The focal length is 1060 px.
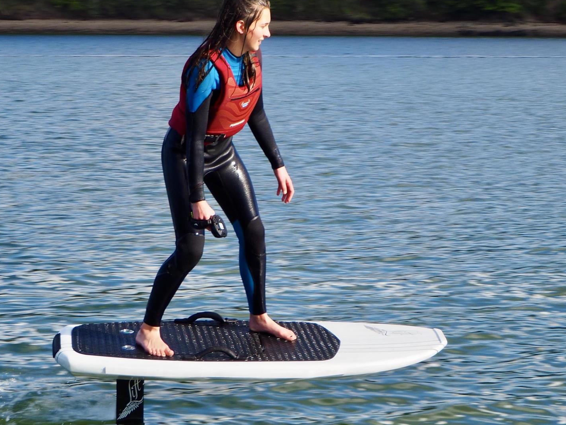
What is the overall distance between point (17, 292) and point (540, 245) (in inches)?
189

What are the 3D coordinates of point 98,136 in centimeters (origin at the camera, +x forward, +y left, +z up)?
(1892, 331, 135)

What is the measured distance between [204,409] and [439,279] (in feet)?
10.9

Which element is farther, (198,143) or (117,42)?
(117,42)

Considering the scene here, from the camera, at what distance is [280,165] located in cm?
565

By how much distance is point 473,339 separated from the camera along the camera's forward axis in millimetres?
7020

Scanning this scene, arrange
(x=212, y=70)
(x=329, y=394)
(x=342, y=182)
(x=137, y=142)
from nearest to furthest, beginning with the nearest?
(x=212, y=70) → (x=329, y=394) → (x=342, y=182) → (x=137, y=142)

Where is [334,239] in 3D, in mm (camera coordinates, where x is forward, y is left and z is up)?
(10040, -491, -253)

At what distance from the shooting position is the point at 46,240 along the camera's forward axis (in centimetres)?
981

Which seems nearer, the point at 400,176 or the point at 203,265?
the point at 203,265

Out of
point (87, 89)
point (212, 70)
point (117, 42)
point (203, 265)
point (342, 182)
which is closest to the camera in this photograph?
point (212, 70)

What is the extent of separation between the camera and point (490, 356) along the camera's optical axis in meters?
6.70

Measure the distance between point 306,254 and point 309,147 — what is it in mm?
8054

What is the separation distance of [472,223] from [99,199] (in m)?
4.32

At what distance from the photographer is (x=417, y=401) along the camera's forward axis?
5891mm

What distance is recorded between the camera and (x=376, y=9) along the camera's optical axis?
235 feet

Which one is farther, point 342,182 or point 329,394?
point 342,182

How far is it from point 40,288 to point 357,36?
61703 mm

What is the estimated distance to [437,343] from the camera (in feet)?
18.4

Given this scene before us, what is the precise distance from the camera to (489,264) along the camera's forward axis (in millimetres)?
9050

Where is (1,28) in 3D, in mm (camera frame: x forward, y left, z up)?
(69066, 18416, 12052)

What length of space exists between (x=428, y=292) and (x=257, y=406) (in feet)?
8.71

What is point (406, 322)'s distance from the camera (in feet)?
23.9
